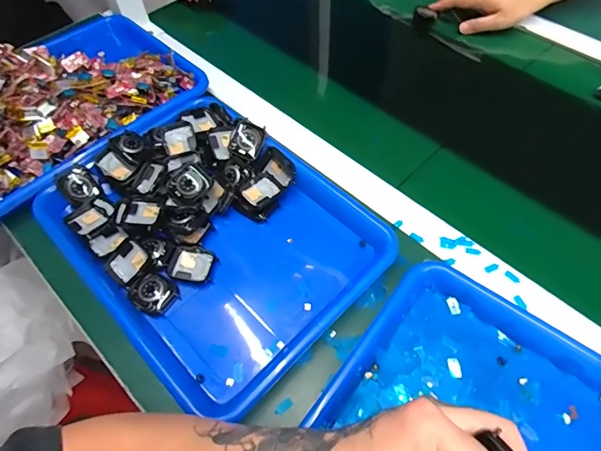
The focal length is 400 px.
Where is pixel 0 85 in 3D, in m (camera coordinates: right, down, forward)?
(-0.361, -0.169, 0.497)

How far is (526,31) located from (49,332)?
83.0 cm

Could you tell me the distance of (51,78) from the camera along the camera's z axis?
19.63 inches

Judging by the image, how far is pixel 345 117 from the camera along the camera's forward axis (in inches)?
43.26

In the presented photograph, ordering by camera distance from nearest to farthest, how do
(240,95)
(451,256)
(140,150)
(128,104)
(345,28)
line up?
(451,256) → (140,150) → (128,104) → (240,95) → (345,28)

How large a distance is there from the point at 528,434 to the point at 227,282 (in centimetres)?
29.7

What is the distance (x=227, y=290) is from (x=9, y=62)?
1.486 ft

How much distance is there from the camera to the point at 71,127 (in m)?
0.483

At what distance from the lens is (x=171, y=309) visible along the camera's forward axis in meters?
0.401

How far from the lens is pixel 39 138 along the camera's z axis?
480mm

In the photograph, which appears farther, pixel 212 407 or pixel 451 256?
pixel 451 256

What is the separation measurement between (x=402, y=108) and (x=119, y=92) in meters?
0.779

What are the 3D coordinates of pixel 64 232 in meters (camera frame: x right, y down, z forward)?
(-0.245, 0.007, 0.427)

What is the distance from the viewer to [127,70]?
0.513 meters

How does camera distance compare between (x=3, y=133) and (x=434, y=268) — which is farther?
(x=3, y=133)

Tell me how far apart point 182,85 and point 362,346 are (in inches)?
16.25

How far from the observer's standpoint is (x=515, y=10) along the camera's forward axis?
1.972 feet

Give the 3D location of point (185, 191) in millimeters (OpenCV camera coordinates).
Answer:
(-120, -36, 426)

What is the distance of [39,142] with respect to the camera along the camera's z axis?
1.572ft

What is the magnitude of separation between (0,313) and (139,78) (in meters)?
0.353

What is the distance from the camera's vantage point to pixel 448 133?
108.3cm

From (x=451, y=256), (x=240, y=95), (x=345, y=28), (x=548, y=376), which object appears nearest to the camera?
(x=548, y=376)

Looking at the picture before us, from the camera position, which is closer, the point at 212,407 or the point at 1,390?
the point at 212,407
